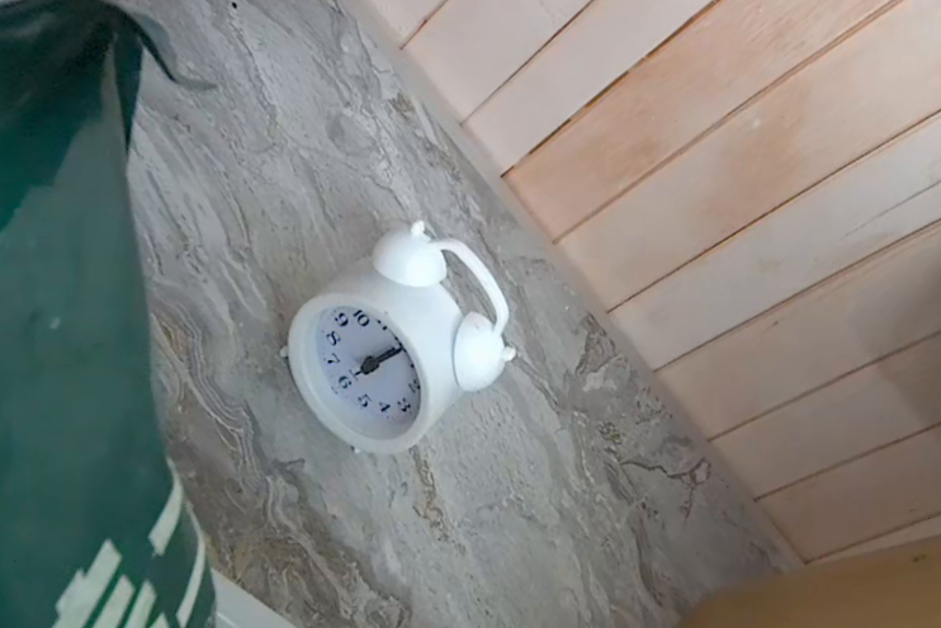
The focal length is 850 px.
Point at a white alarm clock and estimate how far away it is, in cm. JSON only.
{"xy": [389, 349], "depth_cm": 41.3}
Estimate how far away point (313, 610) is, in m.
0.403
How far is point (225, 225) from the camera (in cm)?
45.2
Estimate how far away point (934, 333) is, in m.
0.597
